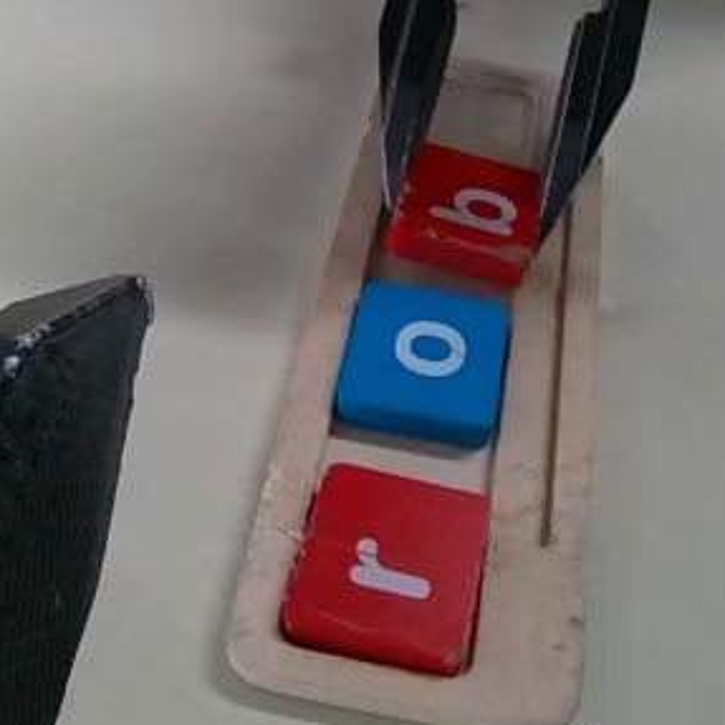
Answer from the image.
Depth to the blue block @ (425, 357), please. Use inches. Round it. The blue block @ (425, 357) sits about 8 in away.
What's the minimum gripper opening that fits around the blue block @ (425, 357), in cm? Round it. Maybe 3 cm.
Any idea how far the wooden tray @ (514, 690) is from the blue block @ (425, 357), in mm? Around 63 mm.
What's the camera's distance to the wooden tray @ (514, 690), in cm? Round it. The camera is 16 cm from the wooden tray @ (514, 690).
